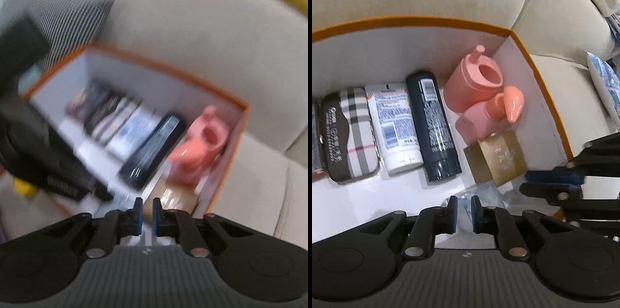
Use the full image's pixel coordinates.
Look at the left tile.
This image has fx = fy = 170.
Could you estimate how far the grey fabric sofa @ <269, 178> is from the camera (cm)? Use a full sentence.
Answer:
From the lens, the grey fabric sofa @ <269, 178> is about 28.8 centimetres away.
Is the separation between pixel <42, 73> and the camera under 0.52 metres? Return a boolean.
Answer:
True
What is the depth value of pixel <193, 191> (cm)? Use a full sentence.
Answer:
Pixel <193, 191> appears at a camera distance of 22.0 centimetres.
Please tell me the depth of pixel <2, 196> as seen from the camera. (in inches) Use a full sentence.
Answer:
The distance from the camera to pixel <2, 196> is 10.2 inches.
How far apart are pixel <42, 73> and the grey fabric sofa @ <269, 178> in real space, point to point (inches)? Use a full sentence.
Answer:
From pixel <42, 73> to the grey fabric sofa @ <269, 178> it is 22.4 inches.
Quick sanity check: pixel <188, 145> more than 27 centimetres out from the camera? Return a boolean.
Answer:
False
